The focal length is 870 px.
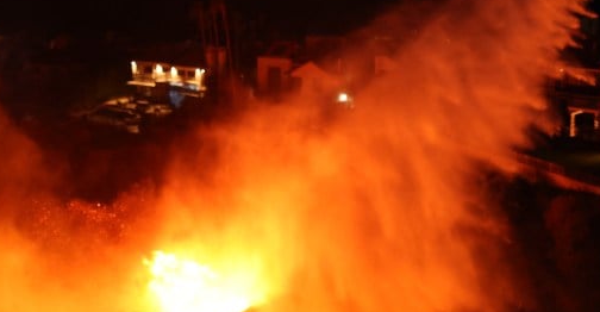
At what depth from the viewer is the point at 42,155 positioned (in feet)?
110

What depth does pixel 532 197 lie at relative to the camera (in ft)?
90.6

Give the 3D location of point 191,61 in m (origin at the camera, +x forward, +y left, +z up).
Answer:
(46.14, 5.78, 5.03)

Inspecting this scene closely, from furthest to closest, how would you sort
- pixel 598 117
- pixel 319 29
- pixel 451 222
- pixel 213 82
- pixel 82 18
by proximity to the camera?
1. pixel 82 18
2. pixel 319 29
3. pixel 213 82
4. pixel 598 117
5. pixel 451 222

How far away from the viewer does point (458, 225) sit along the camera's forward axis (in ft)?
88.3

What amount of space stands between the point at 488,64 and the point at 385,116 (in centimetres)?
443

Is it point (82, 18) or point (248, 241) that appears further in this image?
point (82, 18)

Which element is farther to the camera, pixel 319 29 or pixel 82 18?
pixel 82 18

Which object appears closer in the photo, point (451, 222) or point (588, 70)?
point (451, 222)

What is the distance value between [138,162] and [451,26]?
43.7ft

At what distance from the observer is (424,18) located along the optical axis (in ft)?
127

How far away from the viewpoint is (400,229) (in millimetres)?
27570

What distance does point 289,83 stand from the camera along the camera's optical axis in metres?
40.8

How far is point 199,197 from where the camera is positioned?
1235 inches

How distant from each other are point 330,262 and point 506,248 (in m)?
4.96

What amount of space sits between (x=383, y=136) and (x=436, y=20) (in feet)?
26.0

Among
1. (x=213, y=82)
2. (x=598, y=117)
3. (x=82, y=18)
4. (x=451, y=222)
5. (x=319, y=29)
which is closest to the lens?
(x=451, y=222)

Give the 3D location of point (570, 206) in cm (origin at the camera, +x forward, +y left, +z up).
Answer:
(2591, -733, -134)

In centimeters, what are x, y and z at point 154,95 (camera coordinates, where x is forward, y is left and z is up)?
(4550, 767, 314)

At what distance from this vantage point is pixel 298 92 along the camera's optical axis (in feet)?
131

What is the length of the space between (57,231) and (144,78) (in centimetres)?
1986

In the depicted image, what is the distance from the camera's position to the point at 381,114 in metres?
31.8

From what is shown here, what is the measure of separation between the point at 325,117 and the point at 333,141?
123 inches
